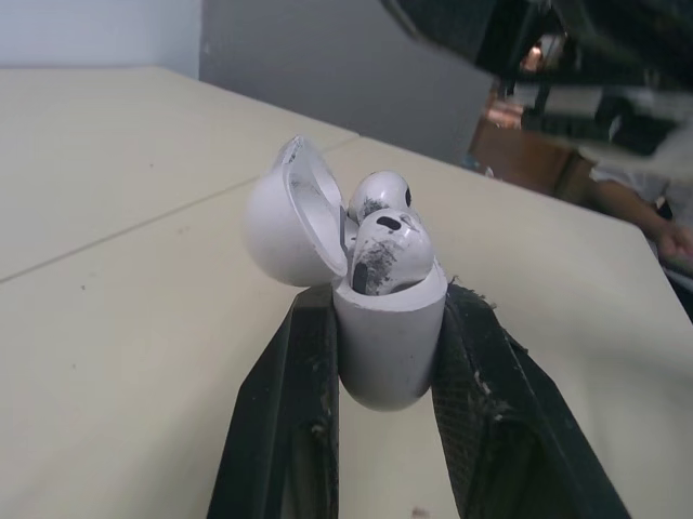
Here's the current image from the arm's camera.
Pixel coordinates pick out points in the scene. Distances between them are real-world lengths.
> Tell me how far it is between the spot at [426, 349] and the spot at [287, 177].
3.8 centimeters
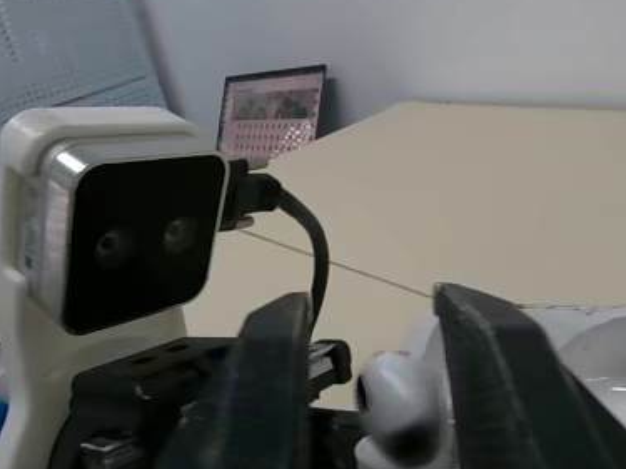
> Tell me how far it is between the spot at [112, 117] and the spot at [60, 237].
3.0 centimeters
